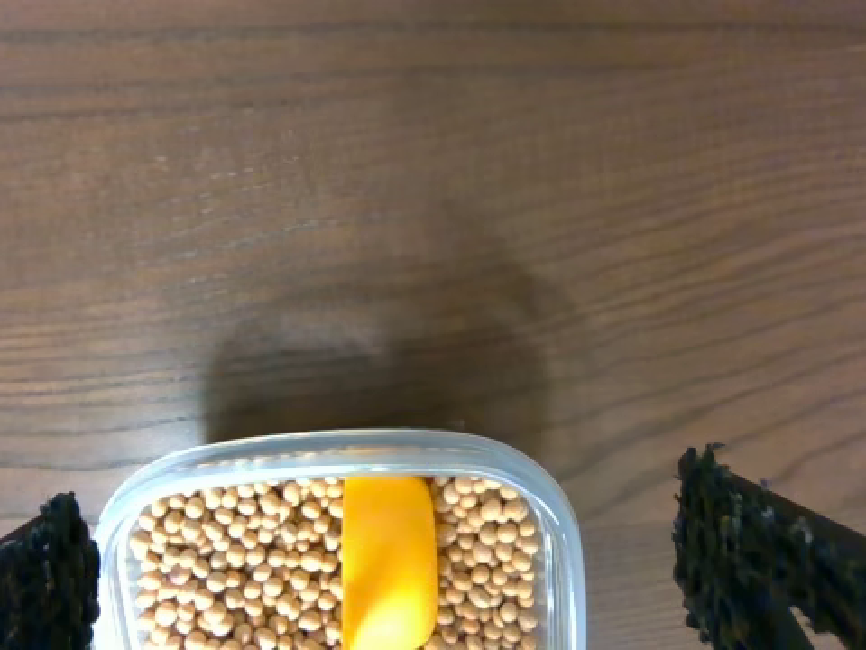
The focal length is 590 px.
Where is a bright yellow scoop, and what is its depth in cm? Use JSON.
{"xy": [390, 524], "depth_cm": 18.8}
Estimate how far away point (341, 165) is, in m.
0.237
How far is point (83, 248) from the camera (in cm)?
24.5
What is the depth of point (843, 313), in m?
0.244
